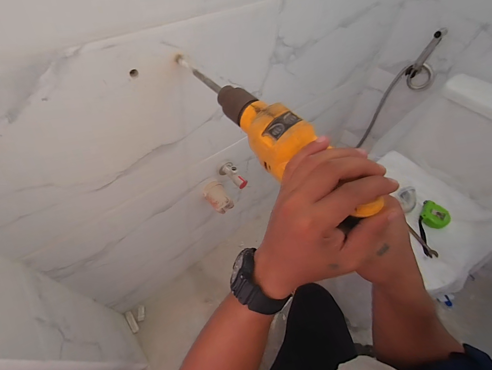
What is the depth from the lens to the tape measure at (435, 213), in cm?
66.9
